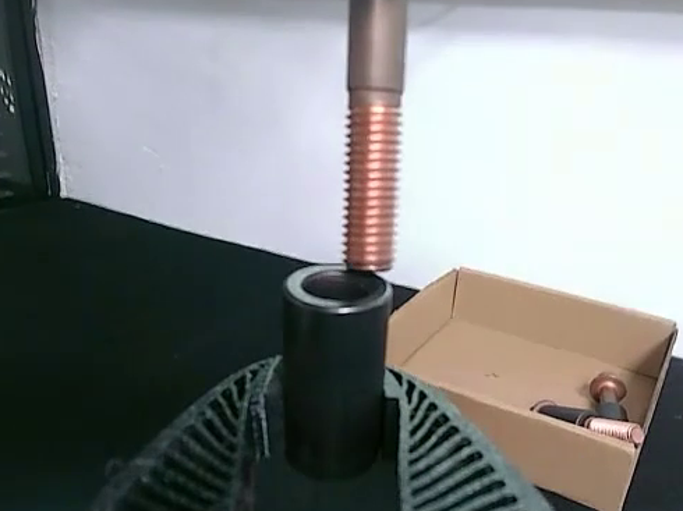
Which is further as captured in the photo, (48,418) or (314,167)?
(314,167)

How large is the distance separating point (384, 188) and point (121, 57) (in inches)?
22.74

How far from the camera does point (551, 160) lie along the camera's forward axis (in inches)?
17.17

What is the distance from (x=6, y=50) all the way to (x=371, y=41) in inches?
26.44

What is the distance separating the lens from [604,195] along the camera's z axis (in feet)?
1.393

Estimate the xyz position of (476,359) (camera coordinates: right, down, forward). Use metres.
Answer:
(0.089, 0.069, 0.411)

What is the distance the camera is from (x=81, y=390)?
1.248 feet

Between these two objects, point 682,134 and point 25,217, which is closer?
point 682,134

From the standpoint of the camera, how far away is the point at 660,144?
1.307ft

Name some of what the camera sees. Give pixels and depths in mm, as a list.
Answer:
- black sleeve (335, 412): 112 mm

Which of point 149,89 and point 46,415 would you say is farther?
point 149,89

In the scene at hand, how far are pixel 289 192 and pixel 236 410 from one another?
45.8 cm

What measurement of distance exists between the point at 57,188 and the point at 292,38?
0.370 meters

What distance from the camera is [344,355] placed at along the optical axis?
10.9 centimetres

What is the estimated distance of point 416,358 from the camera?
41.1 cm

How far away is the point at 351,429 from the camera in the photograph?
114 mm

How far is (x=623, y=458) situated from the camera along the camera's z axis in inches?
10.79

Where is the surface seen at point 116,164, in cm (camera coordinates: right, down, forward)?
(-23.2, -9.3, 66.7)
